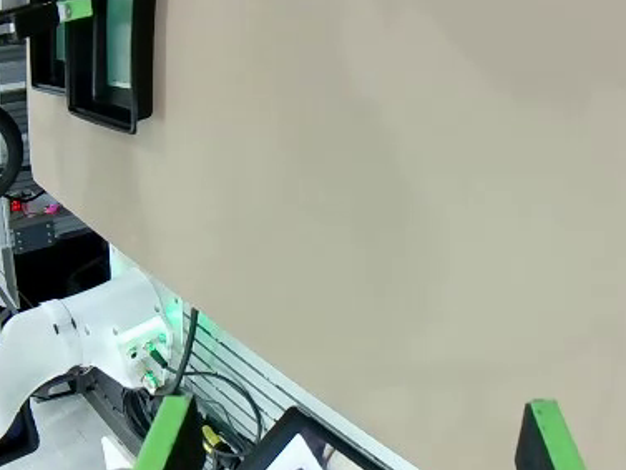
viewer distance to the point at (577, 93) (millimeters): 270
the point at (389, 83) depth estimate (millimeters): 354
the point at (303, 314) distance to camera (millimeters): 464
